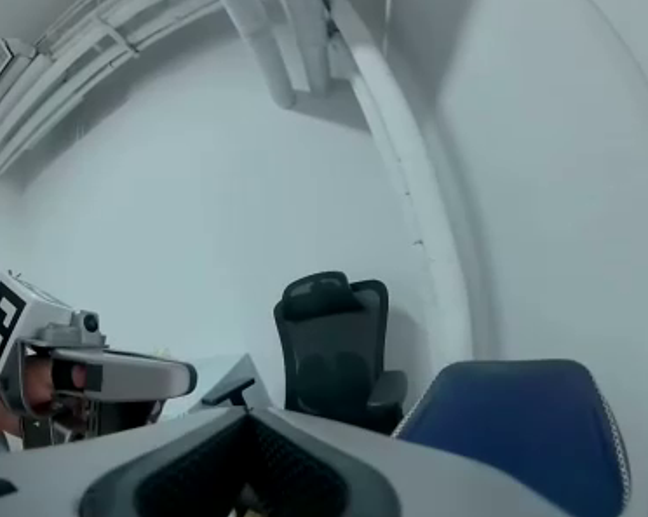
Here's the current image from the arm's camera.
estimated 3D distance, the spot at pixel column 328, row 307 to the spot at pixel column 276, row 288 = 0.33 metres.
the spot at pixel column 77, row 86 z-depth = 1.17 metres.
depth at the spot at pixel column 265, row 302 = 1.29 metres.
